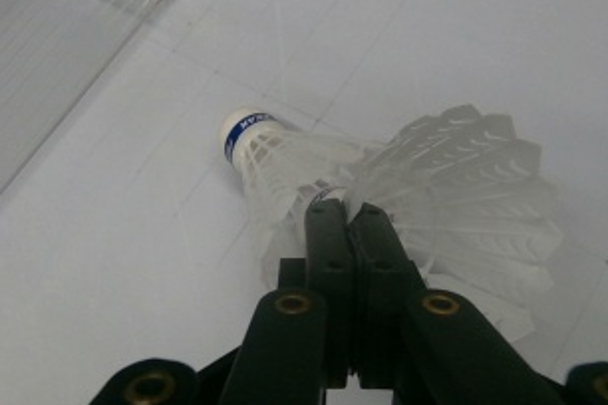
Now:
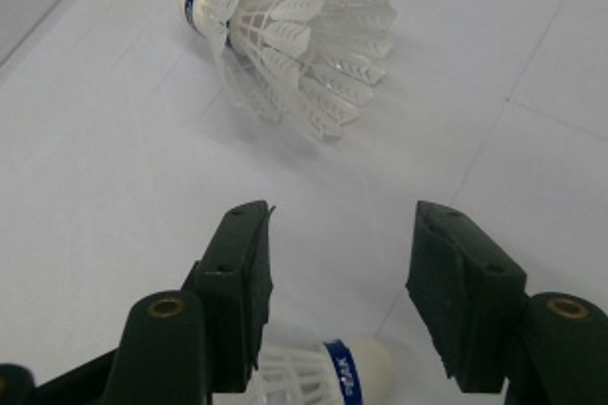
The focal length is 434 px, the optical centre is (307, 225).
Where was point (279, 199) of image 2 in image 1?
hidden
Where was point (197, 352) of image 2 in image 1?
on the gripper
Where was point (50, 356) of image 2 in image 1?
out of view
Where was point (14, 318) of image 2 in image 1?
out of view
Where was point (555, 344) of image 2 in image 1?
on the gripper
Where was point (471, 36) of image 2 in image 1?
[559, 168]
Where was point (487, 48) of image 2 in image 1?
[580, 186]
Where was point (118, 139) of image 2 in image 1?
[130, 278]
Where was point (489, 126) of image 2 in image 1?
[583, 298]
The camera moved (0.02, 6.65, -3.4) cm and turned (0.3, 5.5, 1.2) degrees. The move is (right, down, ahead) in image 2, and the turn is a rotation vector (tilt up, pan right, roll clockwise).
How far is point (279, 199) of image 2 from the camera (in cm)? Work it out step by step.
Match in image 1: hidden, so can't triangulate
Depth by eye: about 18.7 cm
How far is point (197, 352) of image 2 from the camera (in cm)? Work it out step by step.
Match in image 1: it moves with the camera, so can't triangulate
Depth by eye: about 6.2 cm
